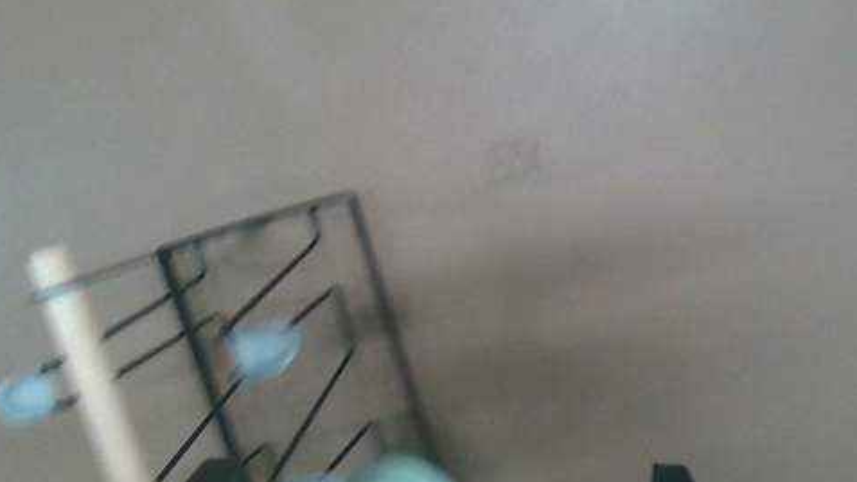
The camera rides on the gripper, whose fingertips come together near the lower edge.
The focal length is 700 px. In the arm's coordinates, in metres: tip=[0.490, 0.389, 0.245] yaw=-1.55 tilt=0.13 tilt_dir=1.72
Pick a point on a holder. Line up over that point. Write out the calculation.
Holder: pixel (261, 349)
Spot straight below the gripper: (531, 270)
Gap right in the image: about -0.097 m
Gap up in the image: about -0.004 m
Image right, in the arm's axes = (cos(yaw), sin(yaw)) = (cos(-1.55), sin(-1.55)) = (0.021, -1.000)
Image up, in the arm's axes = (-sin(yaw), cos(yaw)) = (1.000, 0.021)
Move = gap right * image right + gap up * image up = -0.097 * (0.021, -1.000) + (-0.004) * (1.000, 0.021) = (-0.006, 0.097) m
New position = tip + move = (0.490, 0.389) + (-0.006, 0.097) = (0.484, 0.486) m
Distance to move = sqrt((-0.006)^2 + 0.097^2) = 0.097 m
Lined up before the move (within 0.02 m)? 0.097 >= 0.02, so no
